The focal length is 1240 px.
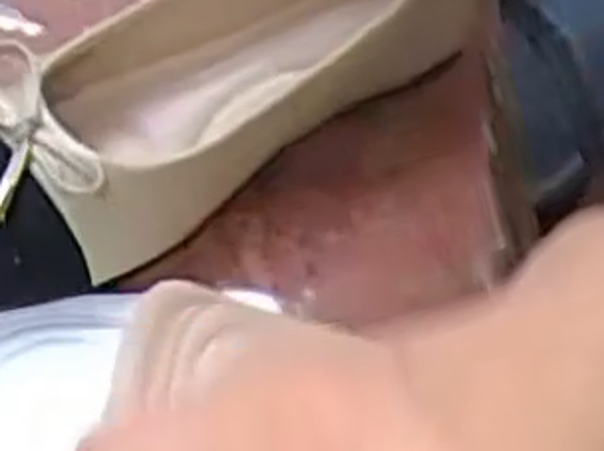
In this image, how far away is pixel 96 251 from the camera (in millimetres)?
401

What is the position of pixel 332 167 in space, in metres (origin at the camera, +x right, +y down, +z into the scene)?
(0.011, -0.020, 0.447)

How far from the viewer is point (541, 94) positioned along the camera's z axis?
2.087ft

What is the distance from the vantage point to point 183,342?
0.901 feet

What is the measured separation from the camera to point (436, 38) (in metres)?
0.462

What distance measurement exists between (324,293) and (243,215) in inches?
1.54

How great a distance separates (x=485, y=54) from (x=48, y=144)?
0.193 metres

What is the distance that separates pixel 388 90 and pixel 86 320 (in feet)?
0.467

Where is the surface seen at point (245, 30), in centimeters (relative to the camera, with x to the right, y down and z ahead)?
(-2.2, -7.3, 47.1)

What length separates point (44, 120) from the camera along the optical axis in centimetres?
39.4

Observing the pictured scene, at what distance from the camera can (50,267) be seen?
39.9 cm

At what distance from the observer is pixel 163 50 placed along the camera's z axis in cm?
45.3

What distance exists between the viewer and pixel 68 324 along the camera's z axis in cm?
40.0

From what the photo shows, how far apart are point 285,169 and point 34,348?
0.352 feet

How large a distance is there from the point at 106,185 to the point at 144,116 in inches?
2.89

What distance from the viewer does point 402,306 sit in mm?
427

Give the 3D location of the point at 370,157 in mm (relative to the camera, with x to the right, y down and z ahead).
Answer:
(25, -25, 460)
